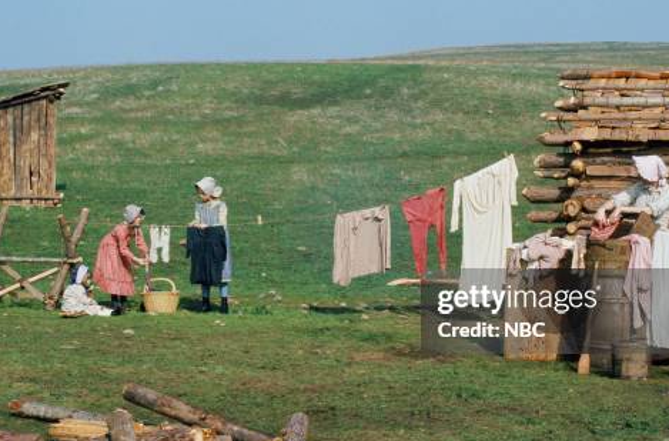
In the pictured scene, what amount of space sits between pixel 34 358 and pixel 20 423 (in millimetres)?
3389

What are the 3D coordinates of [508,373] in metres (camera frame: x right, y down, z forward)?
(1.92, 1.68, 15.54)

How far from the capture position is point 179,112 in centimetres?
5170

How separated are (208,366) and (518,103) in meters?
39.0

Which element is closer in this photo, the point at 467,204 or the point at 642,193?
the point at 642,193

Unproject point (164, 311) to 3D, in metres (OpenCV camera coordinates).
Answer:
(-2.51, 1.35, 20.83)

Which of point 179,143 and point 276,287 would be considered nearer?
point 276,287

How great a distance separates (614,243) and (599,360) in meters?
1.39

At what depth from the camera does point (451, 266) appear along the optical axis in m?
29.0

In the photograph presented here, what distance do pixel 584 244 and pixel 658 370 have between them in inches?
65.7

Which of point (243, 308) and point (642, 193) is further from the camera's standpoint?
point (243, 308)

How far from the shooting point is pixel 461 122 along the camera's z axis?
162 feet

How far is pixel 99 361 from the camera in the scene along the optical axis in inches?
620

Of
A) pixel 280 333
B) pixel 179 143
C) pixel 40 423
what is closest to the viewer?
pixel 40 423

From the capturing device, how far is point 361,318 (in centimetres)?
2093

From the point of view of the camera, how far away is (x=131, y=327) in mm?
18990

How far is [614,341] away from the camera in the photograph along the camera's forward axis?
15489 millimetres

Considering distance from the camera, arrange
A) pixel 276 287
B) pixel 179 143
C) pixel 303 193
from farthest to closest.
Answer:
pixel 179 143 > pixel 303 193 > pixel 276 287

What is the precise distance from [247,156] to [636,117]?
23.2 meters

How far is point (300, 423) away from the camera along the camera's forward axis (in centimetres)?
1159

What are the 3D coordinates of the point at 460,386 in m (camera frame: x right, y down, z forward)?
(1.30, 1.71, 14.55)

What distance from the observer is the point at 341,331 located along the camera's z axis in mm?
18897

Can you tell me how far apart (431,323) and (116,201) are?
16892mm
